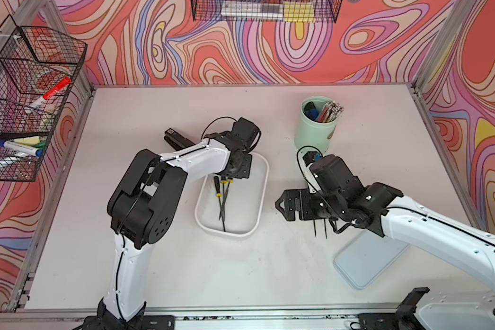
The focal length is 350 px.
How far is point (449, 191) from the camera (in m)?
0.983
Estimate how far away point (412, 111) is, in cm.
118.1
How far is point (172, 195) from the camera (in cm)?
53.6
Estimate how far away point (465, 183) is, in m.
1.025
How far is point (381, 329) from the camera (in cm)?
75.3
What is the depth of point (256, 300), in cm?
80.6
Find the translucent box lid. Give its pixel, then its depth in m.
(361, 262), 0.828 m
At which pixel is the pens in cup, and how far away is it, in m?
(331, 109), 0.918 m
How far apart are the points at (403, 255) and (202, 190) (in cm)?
52.1
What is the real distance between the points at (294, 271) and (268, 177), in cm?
23.7
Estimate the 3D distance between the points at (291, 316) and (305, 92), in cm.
70.9
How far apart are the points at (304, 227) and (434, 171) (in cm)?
43.7
